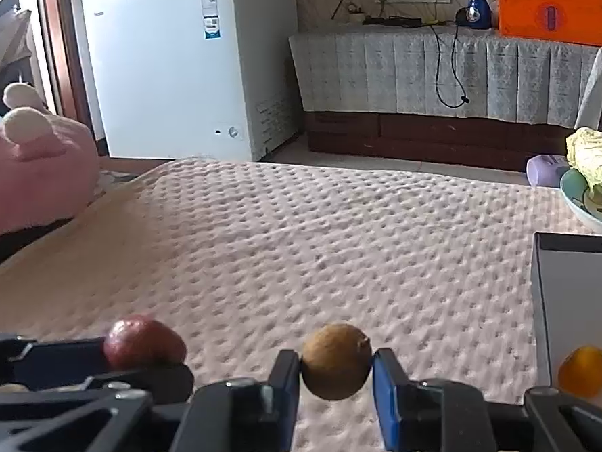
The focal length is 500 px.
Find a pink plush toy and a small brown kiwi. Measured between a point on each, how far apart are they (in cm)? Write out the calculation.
Pink plush toy: at (29, 171), depth ~ 50.5 cm
Small brown kiwi: at (337, 354), depth ~ 14.2 cm
Gap across the image ~ 37.1 cm
Depth gap = 50.5 - 14.2 = 36.3 cm
Total distance = sqrt(gap across the image**2 + depth gap**2) = sqrt(37.1**2 + 36.3**2) = 51.9 cm
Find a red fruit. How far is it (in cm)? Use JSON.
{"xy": [139, 339], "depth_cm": 18.9}
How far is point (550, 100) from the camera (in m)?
1.62
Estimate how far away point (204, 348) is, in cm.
36.4
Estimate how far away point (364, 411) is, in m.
0.30
